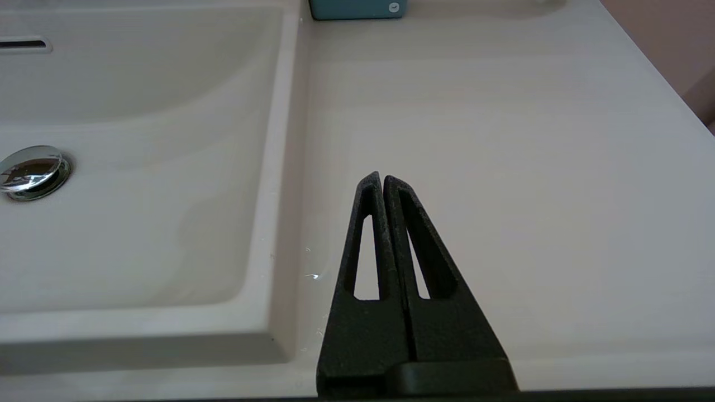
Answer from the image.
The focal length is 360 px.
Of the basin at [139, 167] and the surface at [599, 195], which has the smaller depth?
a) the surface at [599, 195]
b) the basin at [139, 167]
a) the surface at [599, 195]
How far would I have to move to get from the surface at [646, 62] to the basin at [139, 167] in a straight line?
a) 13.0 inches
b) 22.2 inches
b) 22.2 inches
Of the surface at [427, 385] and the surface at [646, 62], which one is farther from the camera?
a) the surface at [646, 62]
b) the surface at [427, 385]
a) the surface at [646, 62]
